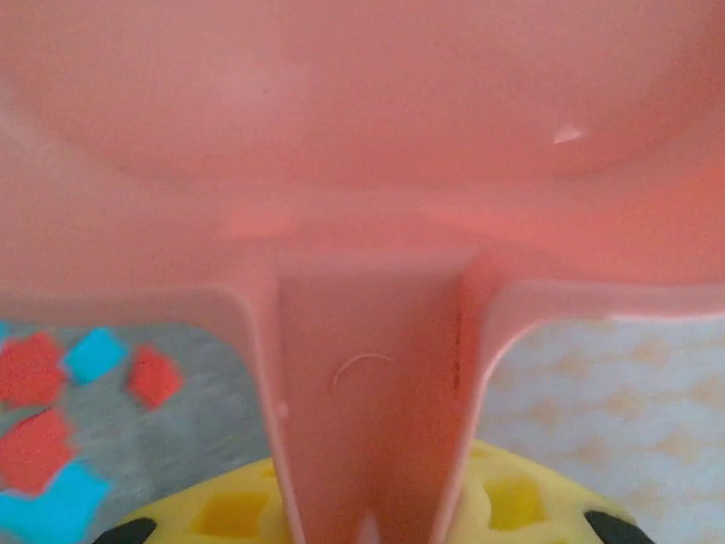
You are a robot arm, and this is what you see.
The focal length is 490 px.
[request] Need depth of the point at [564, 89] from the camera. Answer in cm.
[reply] 7.4 cm, roughly.
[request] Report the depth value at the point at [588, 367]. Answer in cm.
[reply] About 78.6 cm from the camera.
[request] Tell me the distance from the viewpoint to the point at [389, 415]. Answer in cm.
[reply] I'd estimate 6.4 cm.
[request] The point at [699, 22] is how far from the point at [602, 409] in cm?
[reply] Around 80.6 cm.
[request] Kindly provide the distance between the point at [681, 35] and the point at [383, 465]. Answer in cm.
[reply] I'd say 7.6 cm.
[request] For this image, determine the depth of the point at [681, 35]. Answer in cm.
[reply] That's 7.1 cm.
